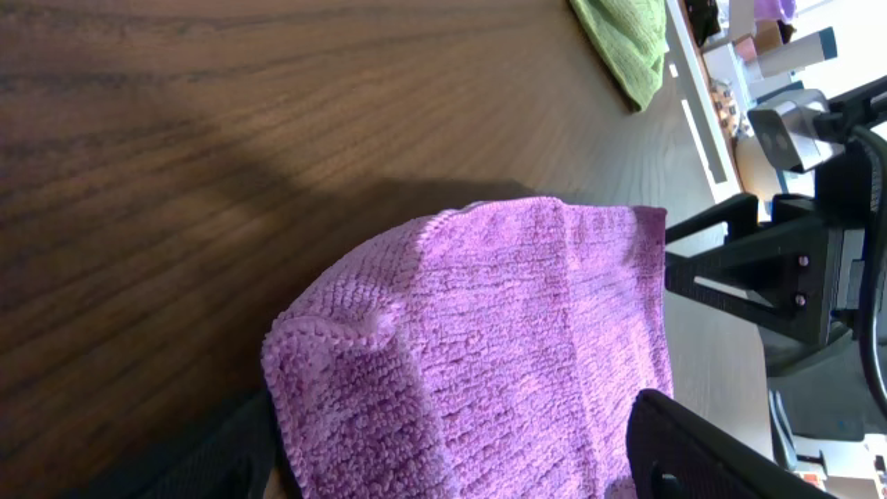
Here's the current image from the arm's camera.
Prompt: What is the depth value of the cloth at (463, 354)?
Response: about 0.150 m

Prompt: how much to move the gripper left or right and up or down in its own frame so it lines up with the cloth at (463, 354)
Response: right: 0.007 m / down: 0.025 m

